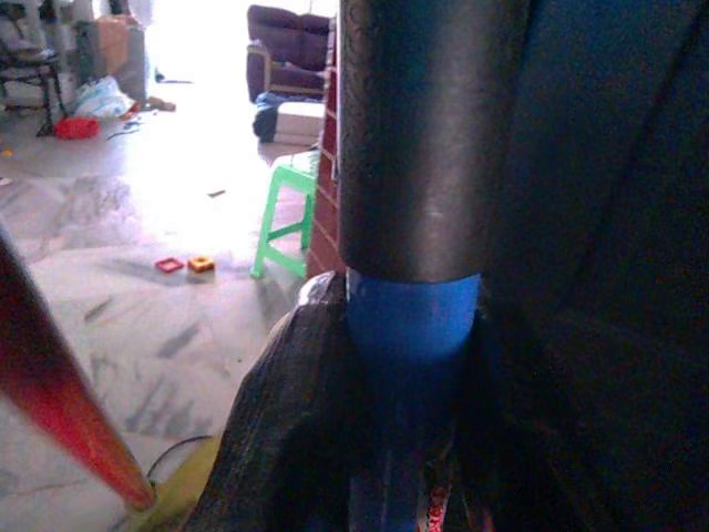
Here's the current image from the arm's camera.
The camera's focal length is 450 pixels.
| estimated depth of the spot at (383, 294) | 62 mm |
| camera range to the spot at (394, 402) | 70 mm |
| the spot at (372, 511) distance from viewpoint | 82 mm |
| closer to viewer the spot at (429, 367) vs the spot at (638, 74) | The spot at (429, 367) |
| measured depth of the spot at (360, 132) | 60 mm |
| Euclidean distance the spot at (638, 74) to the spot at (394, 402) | 477 mm |
